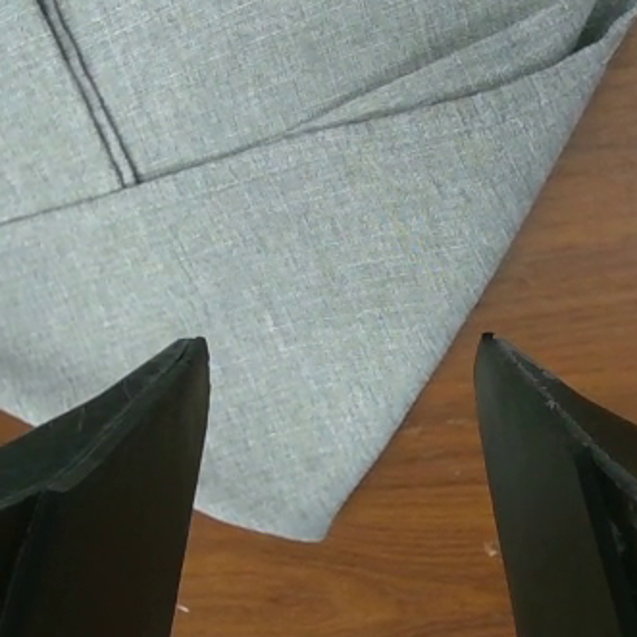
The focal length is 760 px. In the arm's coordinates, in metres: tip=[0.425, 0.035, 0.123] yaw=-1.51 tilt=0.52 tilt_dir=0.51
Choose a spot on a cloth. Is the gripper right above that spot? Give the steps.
Cloth: pixel (229, 64)
Spot straight below the gripper: (417, 193)
Offset right in the image: about -0.063 m
Offset up in the image: about 0.037 m
Image right, in the arm's axes = (cos(yaw), sin(yaw)) = (cos(-1.51), sin(-1.51)) = (0.061, -0.998)
Image up, in the arm's axes = (-sin(yaw), cos(yaw)) = (0.998, 0.061)
Move = offset right * image right + offset up * image up = -0.063 * (0.061, -0.998) + 0.037 * (0.998, 0.061) = (0.033, 0.065) m
New position = tip + move = (0.425, 0.035) + (0.033, 0.065) = (0.458, 0.100) m
Length of the move = sqrt(0.033^2 + 0.065^2) = 0.073 m
Lined up (within 0.02 m)? 0.073 >= 0.02, so no
